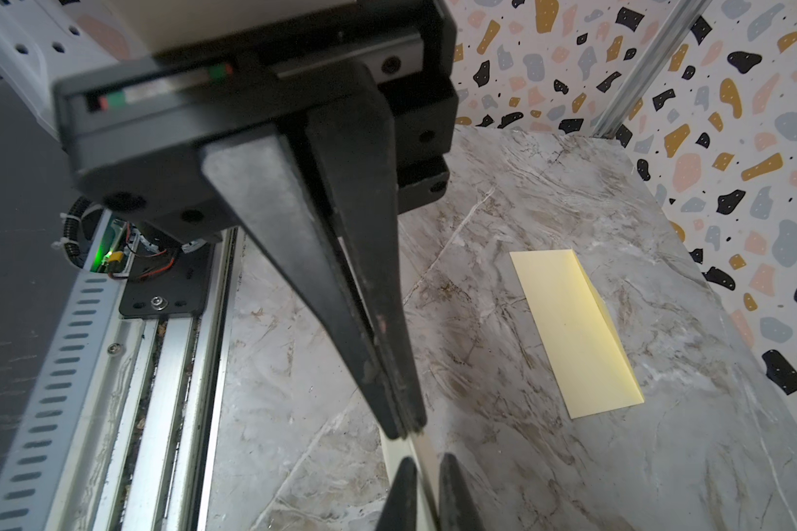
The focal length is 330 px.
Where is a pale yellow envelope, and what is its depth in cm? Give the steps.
Location: (593, 372)
Edge pixels: (547, 250), (607, 410)
Size in the image = sqrt((607 - 547)**2 + (410 - 250)**2) = 171 px
Actual size ~ 21.8 cm
Distance from the camera = focal length * actual size / size in the image = 330 * 21.8 / 171 = 42.1 cm
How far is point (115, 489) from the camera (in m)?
0.261
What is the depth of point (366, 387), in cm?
8.4
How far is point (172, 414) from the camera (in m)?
0.294
